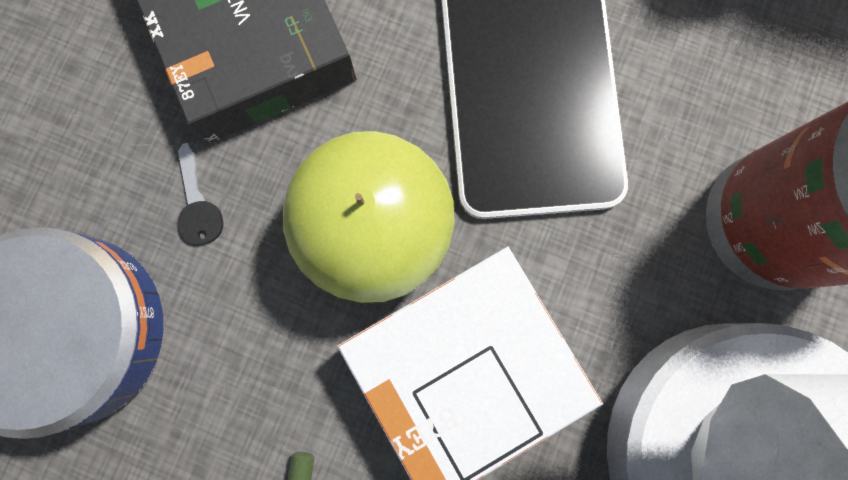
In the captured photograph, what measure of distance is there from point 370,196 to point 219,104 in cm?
9.1

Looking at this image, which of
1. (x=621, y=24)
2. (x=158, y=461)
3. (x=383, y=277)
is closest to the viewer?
(x=383, y=277)

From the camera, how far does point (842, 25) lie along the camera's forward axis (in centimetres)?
30.0

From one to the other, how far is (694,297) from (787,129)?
9.3cm

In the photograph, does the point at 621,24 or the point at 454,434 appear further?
the point at 621,24

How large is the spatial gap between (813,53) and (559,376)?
0.20 m

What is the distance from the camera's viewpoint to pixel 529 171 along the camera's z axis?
0.927 ft

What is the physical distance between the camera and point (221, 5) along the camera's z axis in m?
0.27

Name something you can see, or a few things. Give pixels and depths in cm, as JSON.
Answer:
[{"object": "box", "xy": [469, 374], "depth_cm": 25.0}]

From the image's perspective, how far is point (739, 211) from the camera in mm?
256

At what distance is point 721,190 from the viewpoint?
276 millimetres

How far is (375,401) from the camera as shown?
249 mm

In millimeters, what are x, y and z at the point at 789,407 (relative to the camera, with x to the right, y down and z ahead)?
(89, 41, 151)

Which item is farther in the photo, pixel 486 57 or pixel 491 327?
pixel 486 57

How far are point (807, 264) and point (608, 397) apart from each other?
98mm

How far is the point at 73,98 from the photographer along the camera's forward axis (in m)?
0.30

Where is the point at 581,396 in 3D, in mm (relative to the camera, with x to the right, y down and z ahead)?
(63, 63, 249)

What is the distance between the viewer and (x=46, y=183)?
11.48 inches
